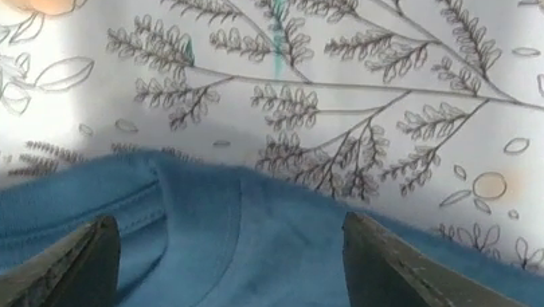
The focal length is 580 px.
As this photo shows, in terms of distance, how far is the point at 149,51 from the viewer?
16.2cm

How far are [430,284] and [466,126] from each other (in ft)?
0.25

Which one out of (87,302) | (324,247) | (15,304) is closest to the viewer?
(15,304)

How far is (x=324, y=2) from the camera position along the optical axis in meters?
0.15

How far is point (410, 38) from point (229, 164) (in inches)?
2.46

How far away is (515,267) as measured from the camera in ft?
0.59

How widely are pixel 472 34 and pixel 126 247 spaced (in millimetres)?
117

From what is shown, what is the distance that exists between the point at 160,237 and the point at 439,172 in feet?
0.28

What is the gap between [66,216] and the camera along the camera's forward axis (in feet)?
0.58

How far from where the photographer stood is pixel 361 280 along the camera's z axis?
0.13 meters

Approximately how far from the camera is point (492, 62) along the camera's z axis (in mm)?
155

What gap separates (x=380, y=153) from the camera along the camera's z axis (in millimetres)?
168

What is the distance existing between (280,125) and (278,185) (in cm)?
1.7

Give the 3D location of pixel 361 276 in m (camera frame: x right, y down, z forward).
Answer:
(0.019, 0.027, 0.128)

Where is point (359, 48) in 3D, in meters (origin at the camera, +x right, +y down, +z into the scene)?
(0.023, -0.028, 0.156)

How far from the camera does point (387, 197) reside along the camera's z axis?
0.17m

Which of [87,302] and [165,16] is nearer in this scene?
[87,302]

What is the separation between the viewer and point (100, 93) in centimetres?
16.9

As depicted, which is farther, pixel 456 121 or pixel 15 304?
pixel 456 121

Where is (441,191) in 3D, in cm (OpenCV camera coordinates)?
(4.8, 1.1, 17.1)

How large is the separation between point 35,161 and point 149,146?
39 millimetres

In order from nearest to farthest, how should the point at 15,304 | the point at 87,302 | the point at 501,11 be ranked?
the point at 15,304 < the point at 87,302 < the point at 501,11

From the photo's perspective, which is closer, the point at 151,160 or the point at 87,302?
the point at 87,302
